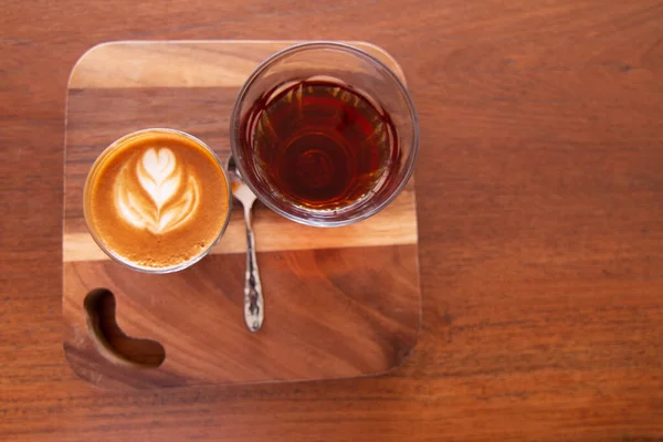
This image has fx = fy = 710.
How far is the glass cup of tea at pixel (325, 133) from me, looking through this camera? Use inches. Roughly 15.1 inches.
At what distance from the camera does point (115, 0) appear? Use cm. It's roughly 43.0 centimeters from the lens.
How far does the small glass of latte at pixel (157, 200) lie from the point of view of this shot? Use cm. About 39.0 centimeters from the camera.
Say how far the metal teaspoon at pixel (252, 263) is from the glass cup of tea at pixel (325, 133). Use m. approx 0.083 meters
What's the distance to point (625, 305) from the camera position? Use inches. That's 17.7 inches.
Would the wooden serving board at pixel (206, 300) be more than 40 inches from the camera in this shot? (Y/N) N.
